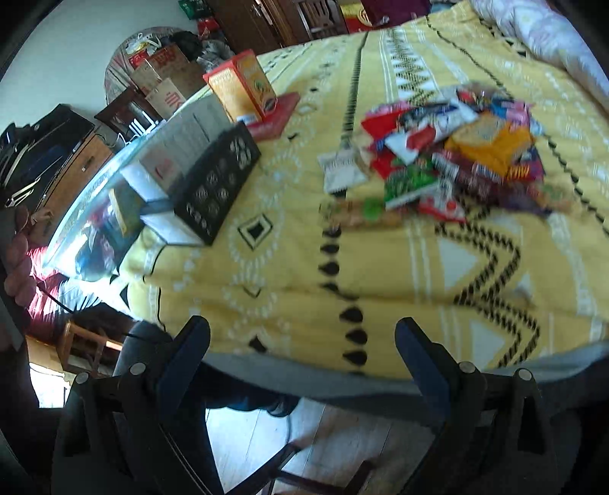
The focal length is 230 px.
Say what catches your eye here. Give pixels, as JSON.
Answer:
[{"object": "bowl", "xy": [95, 190]}]

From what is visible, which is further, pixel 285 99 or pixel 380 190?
pixel 285 99

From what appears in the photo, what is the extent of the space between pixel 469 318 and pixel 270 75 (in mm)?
852

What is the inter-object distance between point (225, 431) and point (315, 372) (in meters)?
0.75

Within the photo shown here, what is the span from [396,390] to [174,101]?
2022mm

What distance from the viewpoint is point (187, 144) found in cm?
24.4

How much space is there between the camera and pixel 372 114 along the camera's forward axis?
30.7 centimetres

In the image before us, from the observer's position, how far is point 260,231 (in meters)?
0.26

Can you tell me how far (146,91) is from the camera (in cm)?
122.0

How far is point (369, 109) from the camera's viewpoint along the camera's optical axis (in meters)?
0.34

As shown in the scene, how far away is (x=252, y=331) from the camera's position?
0.688ft

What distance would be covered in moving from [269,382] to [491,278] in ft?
0.68

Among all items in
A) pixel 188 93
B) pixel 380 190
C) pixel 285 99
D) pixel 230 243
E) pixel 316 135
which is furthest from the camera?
pixel 188 93

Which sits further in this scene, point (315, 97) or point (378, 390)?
point (315, 97)

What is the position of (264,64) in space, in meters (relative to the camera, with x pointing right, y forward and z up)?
(-0.176, 0.789, 0.850)

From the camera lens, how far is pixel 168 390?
60mm

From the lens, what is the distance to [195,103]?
0.827 feet

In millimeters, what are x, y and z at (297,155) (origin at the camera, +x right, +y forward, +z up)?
(-9, 317, 141)
